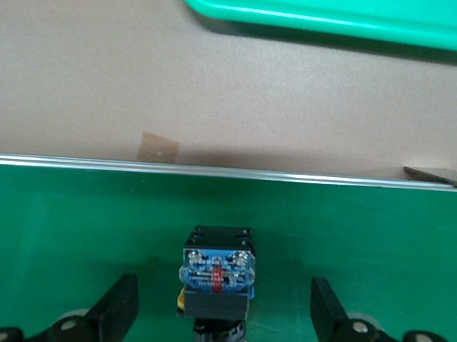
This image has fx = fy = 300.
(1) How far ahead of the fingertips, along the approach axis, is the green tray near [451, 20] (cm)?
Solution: About 5.7 centimetres, forward only.
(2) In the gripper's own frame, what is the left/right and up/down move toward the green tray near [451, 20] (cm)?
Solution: Move 15.3 centimetres right and 16.2 centimetres up.
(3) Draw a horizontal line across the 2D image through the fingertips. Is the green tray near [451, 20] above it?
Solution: Yes.
